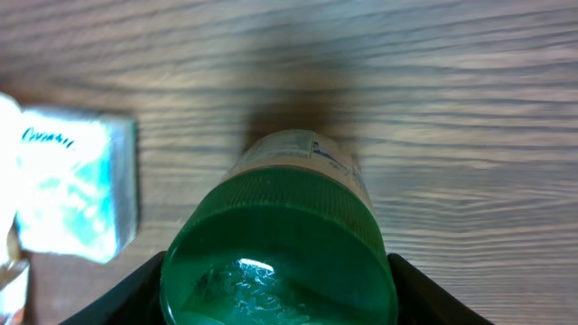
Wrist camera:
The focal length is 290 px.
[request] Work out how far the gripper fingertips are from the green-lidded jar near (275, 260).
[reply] about 3.2 cm
